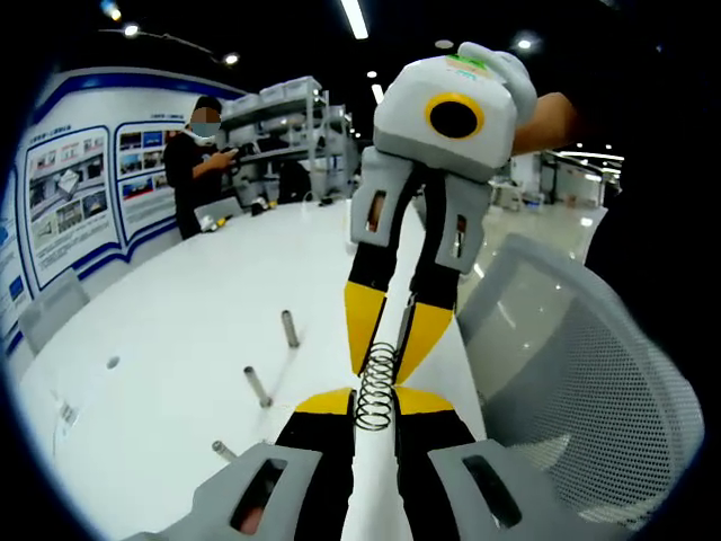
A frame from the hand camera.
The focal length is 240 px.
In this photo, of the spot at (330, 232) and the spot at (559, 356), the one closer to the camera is the spot at (559, 356).
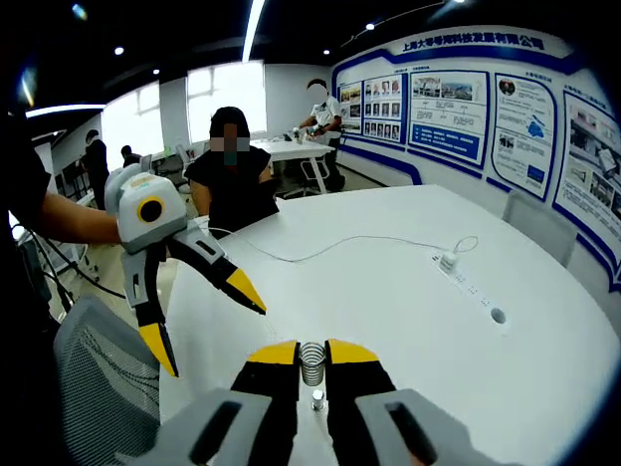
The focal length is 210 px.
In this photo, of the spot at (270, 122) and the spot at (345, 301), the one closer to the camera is the spot at (345, 301).
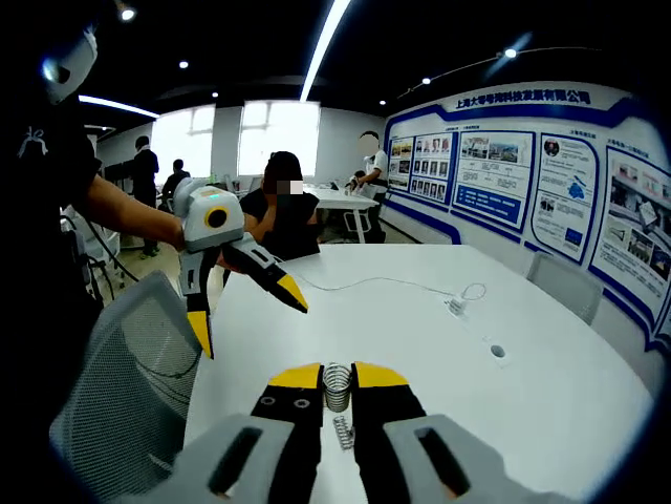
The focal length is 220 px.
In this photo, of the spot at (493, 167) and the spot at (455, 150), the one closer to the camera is the spot at (493, 167).
